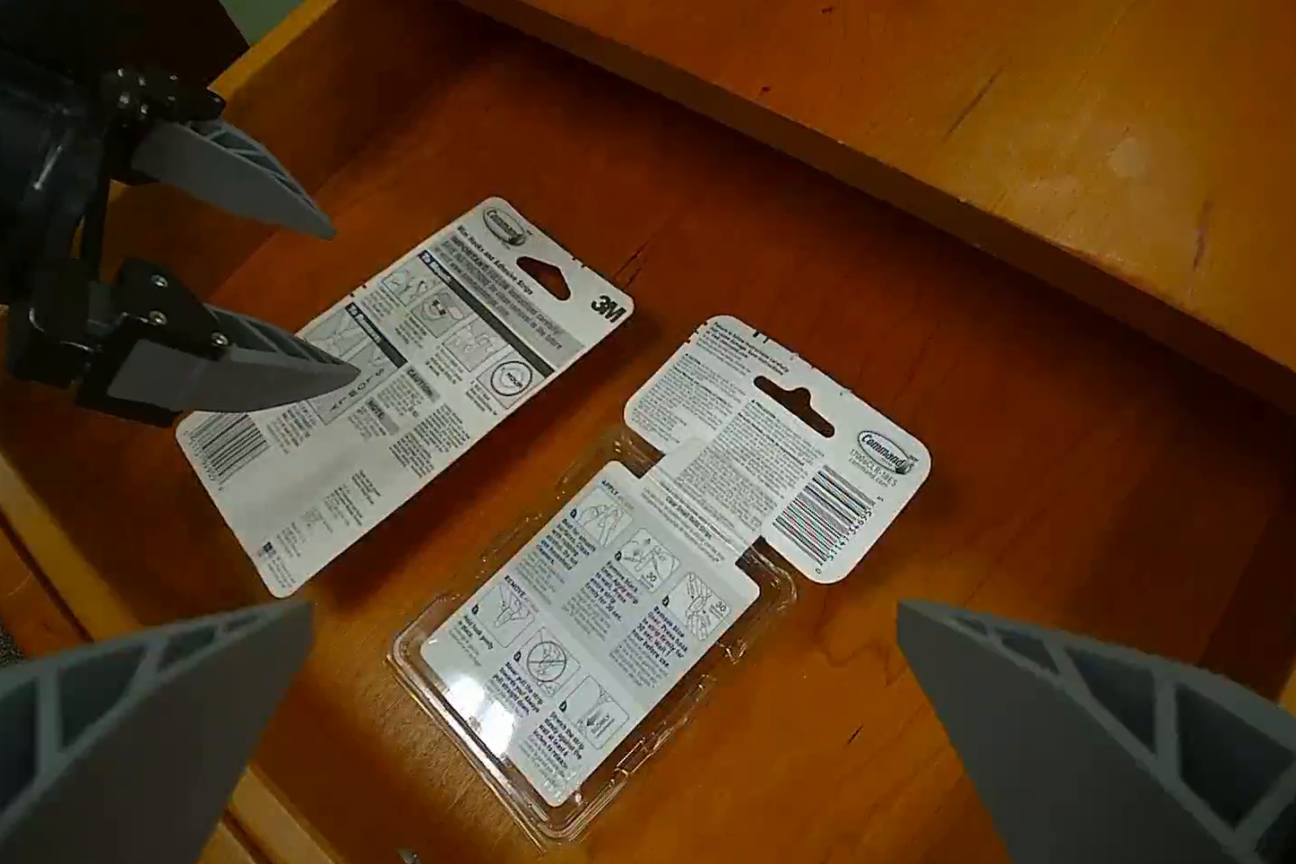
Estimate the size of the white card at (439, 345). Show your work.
Actual size ~ 17.0 cm
Edge pixels: (223, 517), (562, 249)
Apparent size = sqrt((562 - 223)**2 + (517 - 249)**2) = 432 px
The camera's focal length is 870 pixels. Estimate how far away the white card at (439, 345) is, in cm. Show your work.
Depth = focal length * actual size / apparent size = 870 * 17.0 / 432 = 34.2 cm
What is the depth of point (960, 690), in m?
0.094
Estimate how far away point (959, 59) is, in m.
0.265
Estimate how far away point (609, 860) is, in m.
0.271
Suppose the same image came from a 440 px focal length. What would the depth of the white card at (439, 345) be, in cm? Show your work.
Depth = focal length * actual size / apparent size = 440 * 17.0 / 432 = 17.3 cm
